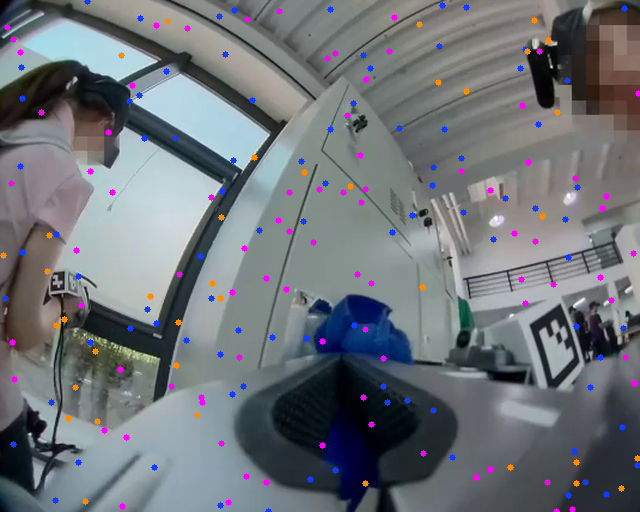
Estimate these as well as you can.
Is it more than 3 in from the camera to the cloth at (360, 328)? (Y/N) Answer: Y
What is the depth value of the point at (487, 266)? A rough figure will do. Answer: around 174 in
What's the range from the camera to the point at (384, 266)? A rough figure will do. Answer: around 10 in
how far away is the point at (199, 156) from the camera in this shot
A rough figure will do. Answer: around 29 in
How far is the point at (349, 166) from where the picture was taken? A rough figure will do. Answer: around 10 in
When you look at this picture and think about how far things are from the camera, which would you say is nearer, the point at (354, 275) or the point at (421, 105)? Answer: the point at (354, 275)
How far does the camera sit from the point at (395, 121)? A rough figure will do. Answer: around 51 in
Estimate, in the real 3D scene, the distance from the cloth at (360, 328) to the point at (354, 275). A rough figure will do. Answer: around 3 in
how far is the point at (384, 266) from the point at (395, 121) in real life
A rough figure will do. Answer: around 66 in
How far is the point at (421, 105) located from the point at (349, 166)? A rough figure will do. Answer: around 63 in
